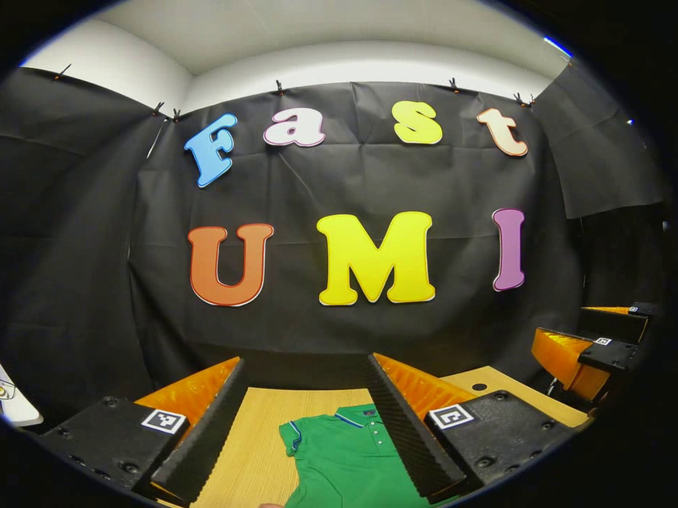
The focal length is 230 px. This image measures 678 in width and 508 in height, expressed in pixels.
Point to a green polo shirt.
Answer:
(347,458)

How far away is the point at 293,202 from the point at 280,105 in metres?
0.427

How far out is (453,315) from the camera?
22.81 inches

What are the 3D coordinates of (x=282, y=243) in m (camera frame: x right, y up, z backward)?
(-0.146, 0.031, -0.571)

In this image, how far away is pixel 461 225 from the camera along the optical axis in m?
0.603

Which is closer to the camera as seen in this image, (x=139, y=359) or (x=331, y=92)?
(x=139, y=359)

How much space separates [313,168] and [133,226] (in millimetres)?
621

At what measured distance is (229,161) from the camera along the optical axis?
578 millimetres

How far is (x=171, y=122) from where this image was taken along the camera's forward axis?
52.9 cm

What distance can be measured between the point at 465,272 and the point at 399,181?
359 mm

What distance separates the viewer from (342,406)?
45.0 centimetres

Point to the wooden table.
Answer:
(256, 437)

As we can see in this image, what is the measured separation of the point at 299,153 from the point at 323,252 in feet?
1.115

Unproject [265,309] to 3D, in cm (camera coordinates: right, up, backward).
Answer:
(-19.1, -16.8, -55.4)

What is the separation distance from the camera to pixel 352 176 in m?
0.598

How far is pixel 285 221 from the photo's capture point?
1.897 feet

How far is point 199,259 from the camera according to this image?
0.546m
